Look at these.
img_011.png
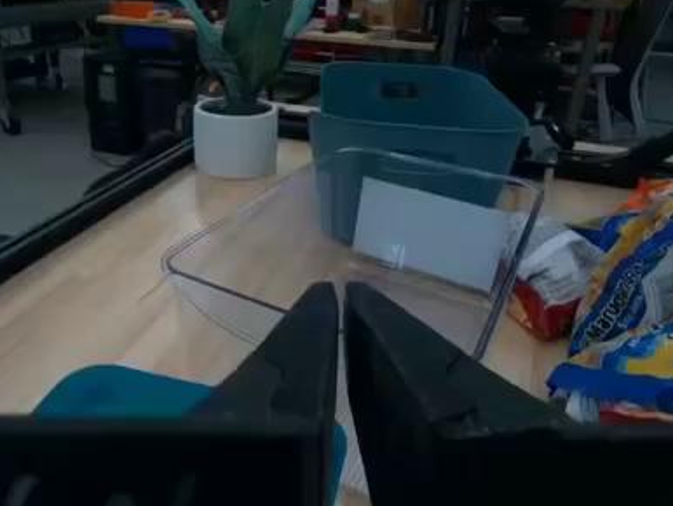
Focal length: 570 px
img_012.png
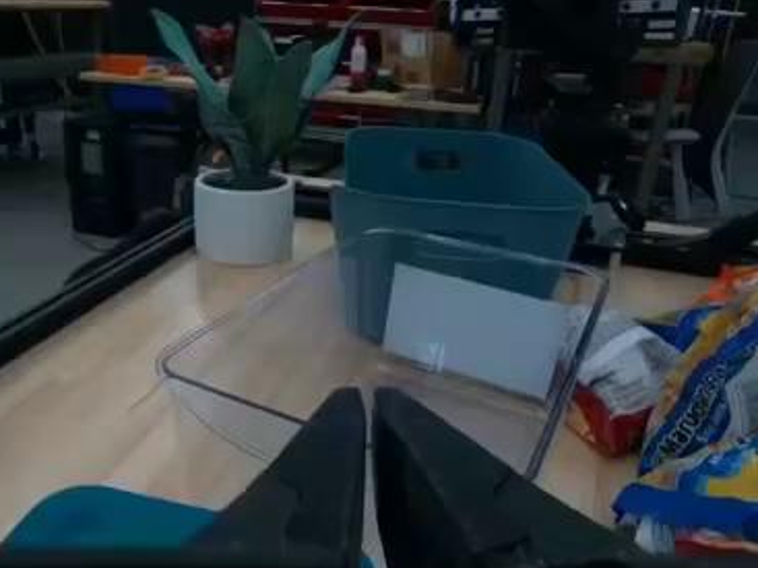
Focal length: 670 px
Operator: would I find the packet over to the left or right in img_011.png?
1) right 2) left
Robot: 1
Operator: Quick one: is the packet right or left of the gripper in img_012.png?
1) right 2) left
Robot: 1
